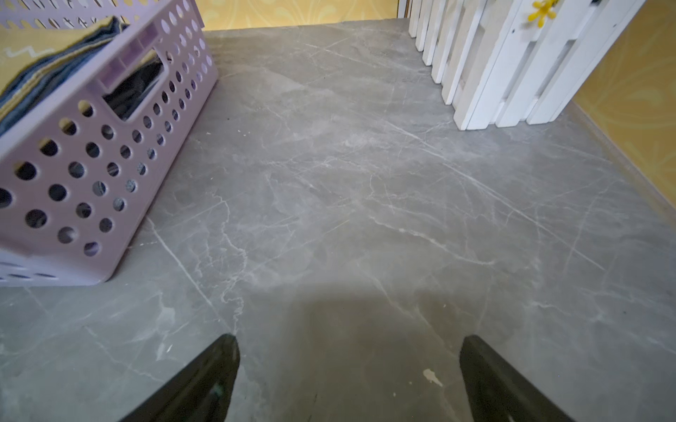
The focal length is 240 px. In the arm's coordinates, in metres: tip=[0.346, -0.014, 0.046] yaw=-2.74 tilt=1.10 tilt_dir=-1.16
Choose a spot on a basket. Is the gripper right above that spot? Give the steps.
Basket: at (76, 199)
Where the gripper would land: (346, 361)
Gap right in the picture ≈ -0.142 m
Gap up in the picture ≈ 0.062 m
Picture right, in the arm's axes = (cos(yaw), sin(yaw)) = (cos(-2.74), sin(-2.74)) = (-0.920, -0.391)
Picture up, in the arm's axes = (-sin(yaw), cos(yaw)) = (0.391, -0.920)
Move = gap right * picture right + gap up * picture up = -0.142 * (-0.920, -0.391) + 0.062 * (0.391, -0.920) = (0.155, -0.002) m
Goal = tip + move = (0.346, -0.014) + (0.155, -0.002) = (0.501, -0.016) m
Distance to move = sqrt(0.155^2 + (-0.002)^2) = 0.155 m
Lined up (within 0.02 m)? 0.155 >= 0.02, so no
